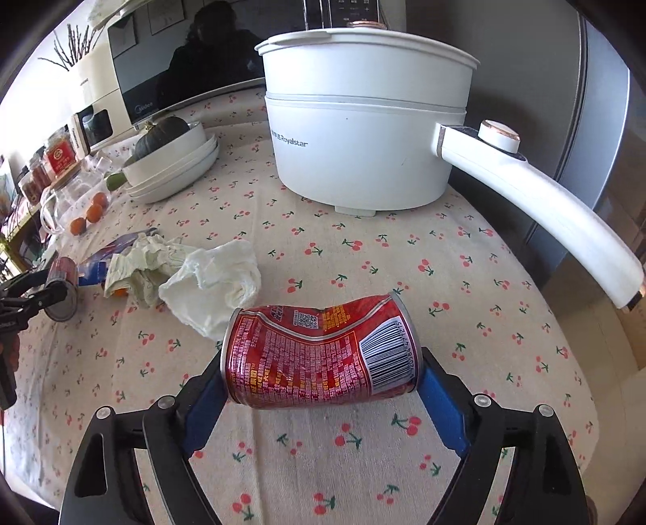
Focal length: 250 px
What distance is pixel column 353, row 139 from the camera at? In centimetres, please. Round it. ~17 centimetres
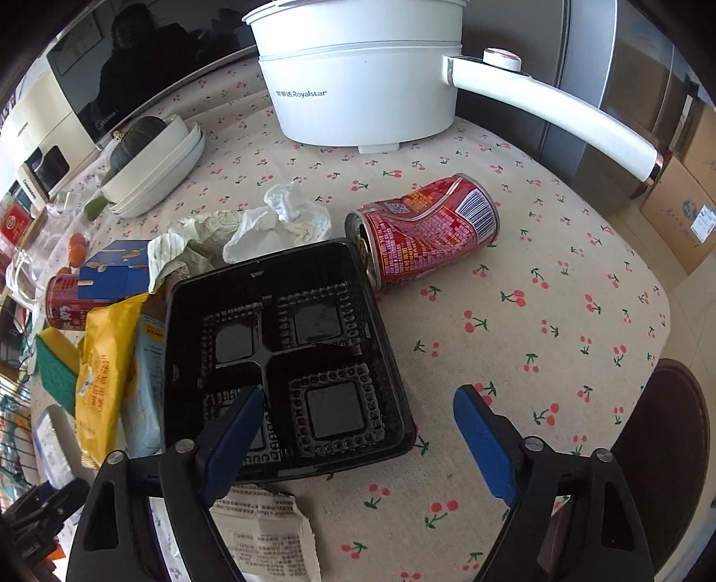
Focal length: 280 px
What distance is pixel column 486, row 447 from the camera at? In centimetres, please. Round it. ~7 centimetres
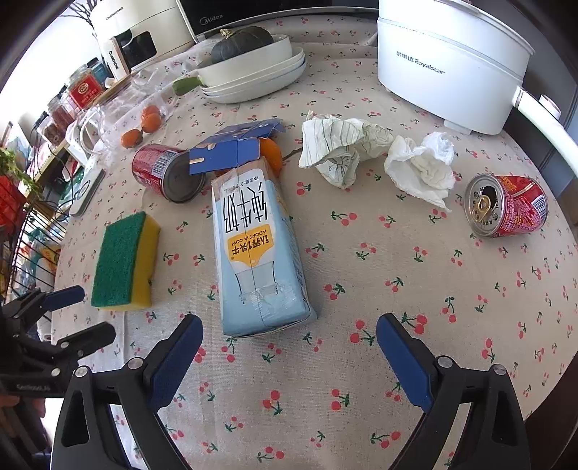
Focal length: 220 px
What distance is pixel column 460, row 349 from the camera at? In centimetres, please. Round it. ~10 centimetres
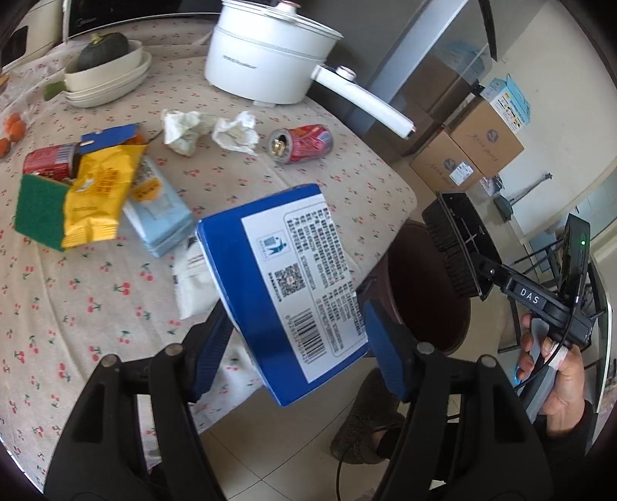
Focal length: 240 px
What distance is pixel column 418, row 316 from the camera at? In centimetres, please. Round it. ~50 centimetres
